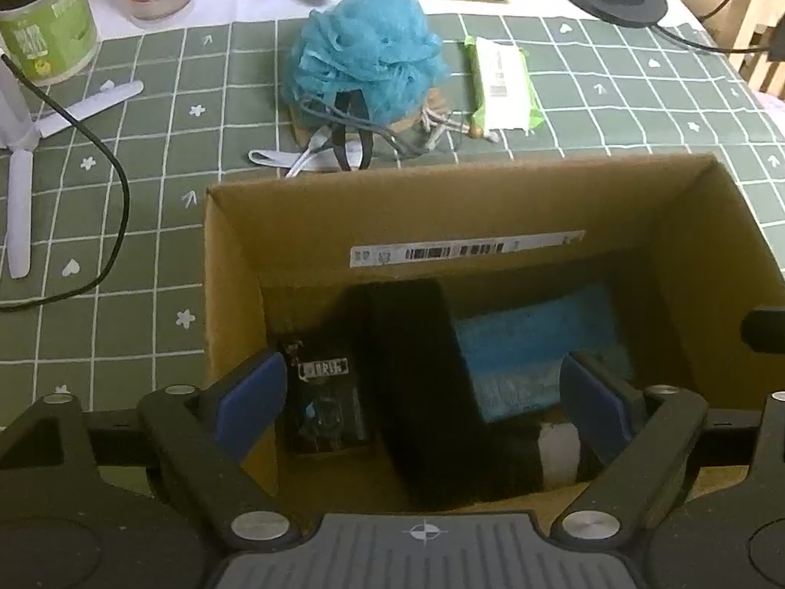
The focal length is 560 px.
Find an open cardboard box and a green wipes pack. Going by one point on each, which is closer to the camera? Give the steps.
Open cardboard box: at (467, 189), depth: about 25.9 cm
Green wipes pack: at (501, 84), depth: about 49.4 cm
Compare the depths: 25.9 < 49.4
Closer: open cardboard box
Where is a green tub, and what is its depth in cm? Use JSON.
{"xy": [46, 20], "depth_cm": 40.2}
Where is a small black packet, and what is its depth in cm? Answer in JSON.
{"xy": [328, 400], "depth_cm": 31.2}
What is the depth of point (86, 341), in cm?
34.3
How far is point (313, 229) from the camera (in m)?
0.259
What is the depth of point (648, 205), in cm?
30.0
